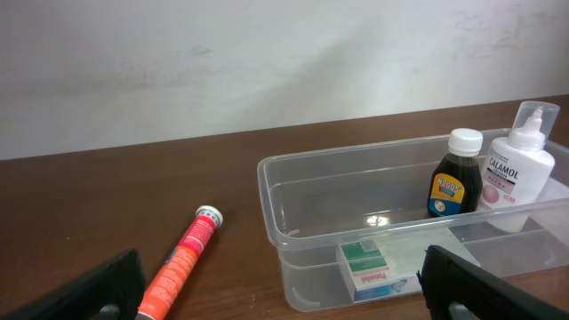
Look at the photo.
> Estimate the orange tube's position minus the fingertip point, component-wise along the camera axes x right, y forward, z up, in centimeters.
-11.1, 16.4, -8.6
